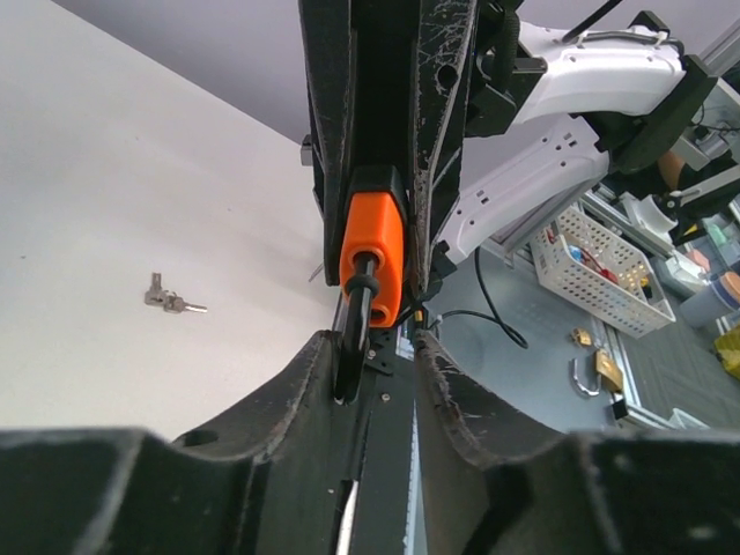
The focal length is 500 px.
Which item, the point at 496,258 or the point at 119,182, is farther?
the point at 496,258

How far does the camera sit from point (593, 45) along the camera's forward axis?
383 millimetres

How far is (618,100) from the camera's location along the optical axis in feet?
1.343

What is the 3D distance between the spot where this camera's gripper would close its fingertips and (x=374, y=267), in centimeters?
2.2

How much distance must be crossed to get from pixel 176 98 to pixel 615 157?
0.573m

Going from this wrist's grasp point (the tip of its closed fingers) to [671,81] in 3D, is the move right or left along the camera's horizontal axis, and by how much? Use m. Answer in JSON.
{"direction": "right", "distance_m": 0.255}

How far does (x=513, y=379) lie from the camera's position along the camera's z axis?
0.726 meters

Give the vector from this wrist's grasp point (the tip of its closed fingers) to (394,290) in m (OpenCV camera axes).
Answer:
(0.007, -0.014, 0.013)

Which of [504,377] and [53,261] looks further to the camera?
[504,377]

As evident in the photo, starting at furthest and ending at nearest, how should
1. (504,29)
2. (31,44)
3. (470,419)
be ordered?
(31,44) > (504,29) > (470,419)

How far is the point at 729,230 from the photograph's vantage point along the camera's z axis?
4199mm

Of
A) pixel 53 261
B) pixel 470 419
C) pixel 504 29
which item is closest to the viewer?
pixel 470 419

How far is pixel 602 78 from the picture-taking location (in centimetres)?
38.4

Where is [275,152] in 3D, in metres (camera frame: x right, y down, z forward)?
(-0.141, -0.188, 0.749)

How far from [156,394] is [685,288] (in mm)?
4196

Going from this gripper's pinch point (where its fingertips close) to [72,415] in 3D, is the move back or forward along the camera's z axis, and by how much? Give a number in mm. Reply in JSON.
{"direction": "forward", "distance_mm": 254}

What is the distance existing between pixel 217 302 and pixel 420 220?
406mm

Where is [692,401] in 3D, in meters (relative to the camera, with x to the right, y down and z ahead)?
(1.922, 0.743, 2.902)

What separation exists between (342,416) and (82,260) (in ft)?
0.996

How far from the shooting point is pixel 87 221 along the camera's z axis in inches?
20.24

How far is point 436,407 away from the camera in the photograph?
0.089 metres

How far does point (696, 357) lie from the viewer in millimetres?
3337

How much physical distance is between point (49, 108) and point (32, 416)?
370 millimetres

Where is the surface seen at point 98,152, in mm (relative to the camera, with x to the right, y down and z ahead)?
(-312, -144, 574)

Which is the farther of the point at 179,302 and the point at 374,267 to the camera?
the point at 179,302

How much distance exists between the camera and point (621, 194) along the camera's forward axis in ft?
4.471

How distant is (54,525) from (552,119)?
0.843 metres
